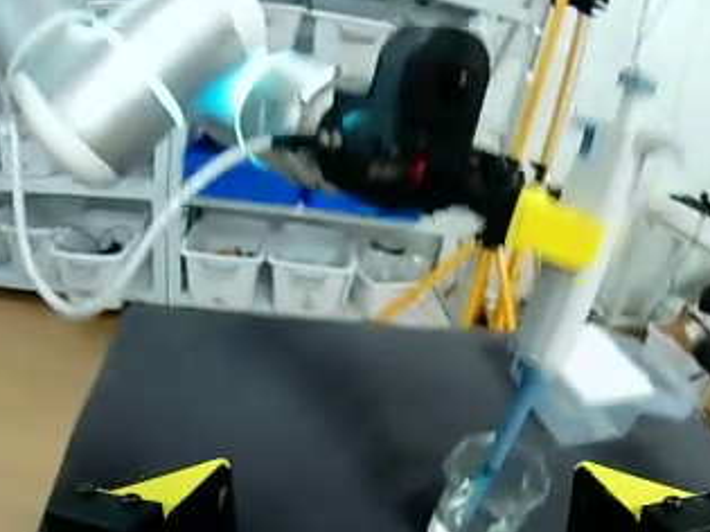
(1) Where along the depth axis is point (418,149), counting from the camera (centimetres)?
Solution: 23cm.
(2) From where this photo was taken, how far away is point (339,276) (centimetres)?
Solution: 171cm.
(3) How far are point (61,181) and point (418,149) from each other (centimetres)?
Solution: 173cm.
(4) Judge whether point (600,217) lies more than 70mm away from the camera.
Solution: Yes.
